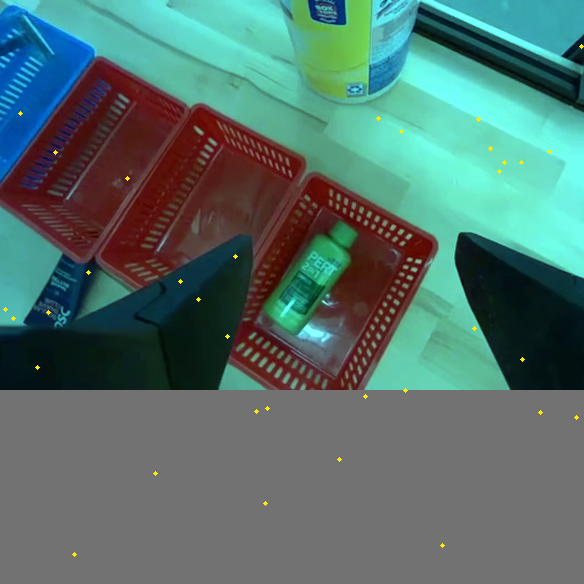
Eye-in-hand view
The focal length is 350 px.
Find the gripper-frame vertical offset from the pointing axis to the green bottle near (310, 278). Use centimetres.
Down: 10.9 cm
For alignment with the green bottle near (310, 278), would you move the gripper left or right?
Left
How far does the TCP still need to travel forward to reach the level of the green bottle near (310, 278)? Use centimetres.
~14.9 cm
